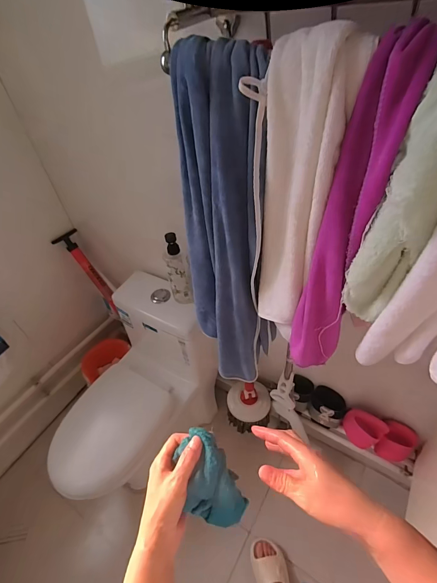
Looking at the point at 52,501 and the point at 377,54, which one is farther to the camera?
the point at 52,501

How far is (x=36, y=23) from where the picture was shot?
3.588 feet

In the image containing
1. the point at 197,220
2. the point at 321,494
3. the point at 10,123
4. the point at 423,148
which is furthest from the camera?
the point at 10,123

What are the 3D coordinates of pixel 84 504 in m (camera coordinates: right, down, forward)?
(-0.590, 0.936, 1.371)

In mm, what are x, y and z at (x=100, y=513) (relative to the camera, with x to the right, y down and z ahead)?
(-511, 966, 1356)

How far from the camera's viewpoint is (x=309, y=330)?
50.1cm

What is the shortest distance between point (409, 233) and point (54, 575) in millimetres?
1718

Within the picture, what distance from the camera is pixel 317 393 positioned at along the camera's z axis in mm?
1118

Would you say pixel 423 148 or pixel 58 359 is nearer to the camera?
pixel 423 148

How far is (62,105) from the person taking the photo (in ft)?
4.118

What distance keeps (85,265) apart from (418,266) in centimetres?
128.0

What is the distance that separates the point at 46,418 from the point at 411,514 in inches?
59.90

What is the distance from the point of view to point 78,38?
3.934ft

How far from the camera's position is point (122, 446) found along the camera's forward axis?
1083 millimetres

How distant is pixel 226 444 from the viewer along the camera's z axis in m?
1.454

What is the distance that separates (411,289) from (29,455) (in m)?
1.739

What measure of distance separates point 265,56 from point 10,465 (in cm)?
180.2

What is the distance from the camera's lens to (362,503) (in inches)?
12.22

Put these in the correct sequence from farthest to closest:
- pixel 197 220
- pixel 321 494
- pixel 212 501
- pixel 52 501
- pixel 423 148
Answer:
pixel 52 501 → pixel 197 220 → pixel 212 501 → pixel 321 494 → pixel 423 148

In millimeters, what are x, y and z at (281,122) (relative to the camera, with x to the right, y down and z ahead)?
(78, -210, 388)

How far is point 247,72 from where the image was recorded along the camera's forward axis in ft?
1.259

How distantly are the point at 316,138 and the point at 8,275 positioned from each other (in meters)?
1.332
